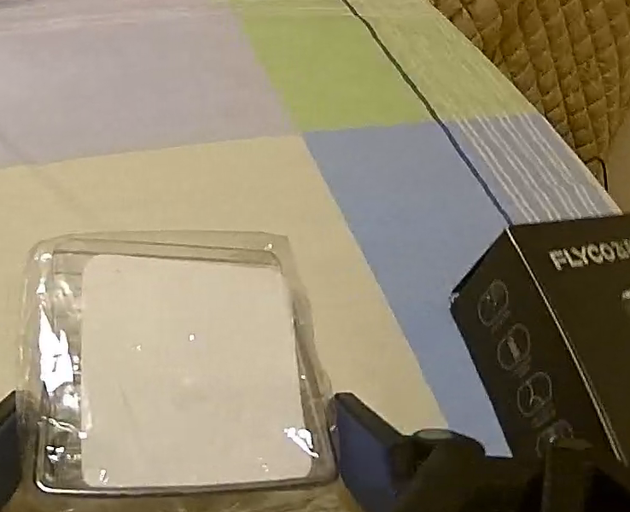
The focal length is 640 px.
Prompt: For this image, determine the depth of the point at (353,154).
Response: 25.1 cm.

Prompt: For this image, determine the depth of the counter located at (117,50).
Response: 25.9 cm.

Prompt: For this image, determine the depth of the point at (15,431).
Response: 11.2 cm.

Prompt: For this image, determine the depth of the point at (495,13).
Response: 51.8 cm.

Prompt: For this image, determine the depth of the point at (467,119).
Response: 28.9 cm.

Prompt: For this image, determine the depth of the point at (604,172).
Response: 76.7 cm.

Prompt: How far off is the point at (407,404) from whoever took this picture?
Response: 18.3 cm.

